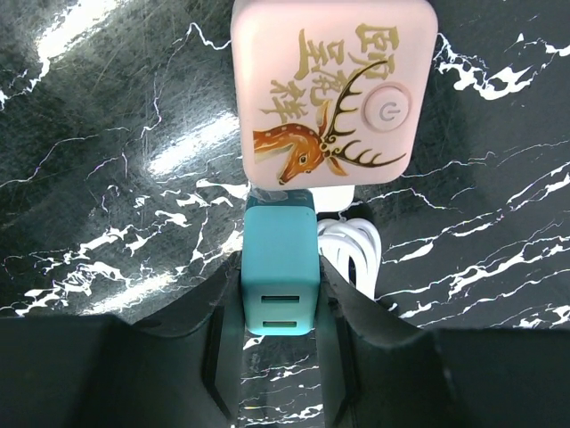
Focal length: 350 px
Operator: The spot at 189,120 or the spot at 344,154, which one's closer?
Robot: The spot at 344,154 and the spot at 189,120 differ in depth, and the closer of them is the spot at 344,154.
Operator: Length of the straight line joining the spot at 403,78 and the spot at 480,62? Give it in inches. Round it.
Robot: From the spot at 403,78 to the spot at 480,62 it is 5 in.
Operator: Who's farther from the camera here, the spot at 403,78 or the spot at 271,213?
Robot: Of the pair the spot at 403,78 and the spot at 271,213, the one farther out is the spot at 271,213.
Operator: Please report the distance between the lens and the spot at 363,298. Give it in inches. Round it.
Robot: In camera coordinates, the spot at 363,298 has a depth of 4 in.
Operator: Distance of the spot at 480,62 from the lens? Give it in inches. Round it.
Robot: The camera depth at the spot at 480,62 is 7 in.
